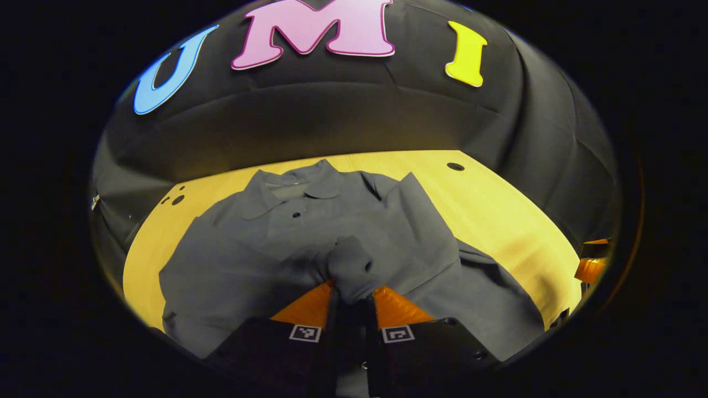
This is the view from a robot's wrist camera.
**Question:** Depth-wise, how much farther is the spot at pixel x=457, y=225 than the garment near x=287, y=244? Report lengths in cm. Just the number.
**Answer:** 3.3

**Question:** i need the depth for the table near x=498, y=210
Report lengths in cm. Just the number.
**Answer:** 26.9

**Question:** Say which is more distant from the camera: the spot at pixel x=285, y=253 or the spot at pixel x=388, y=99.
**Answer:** spot at pixel x=388, y=99

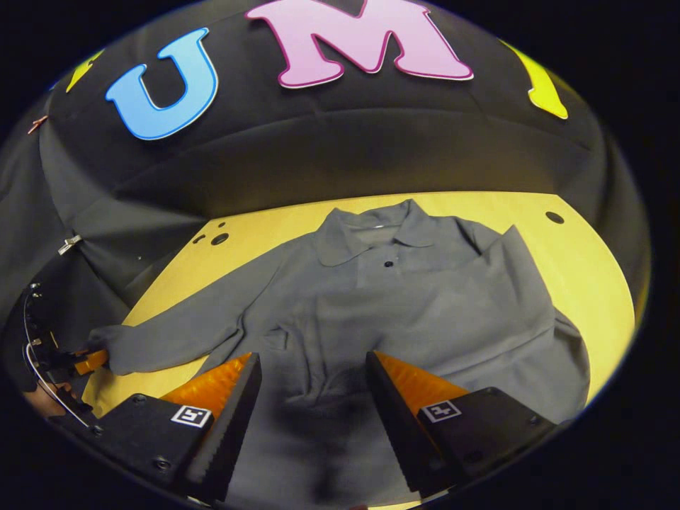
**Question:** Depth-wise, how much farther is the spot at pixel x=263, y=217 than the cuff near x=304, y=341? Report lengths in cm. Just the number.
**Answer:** 31.9

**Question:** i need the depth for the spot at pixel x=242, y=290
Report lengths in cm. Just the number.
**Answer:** 35.6

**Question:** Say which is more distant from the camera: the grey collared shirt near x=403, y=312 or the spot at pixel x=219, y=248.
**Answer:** spot at pixel x=219, y=248

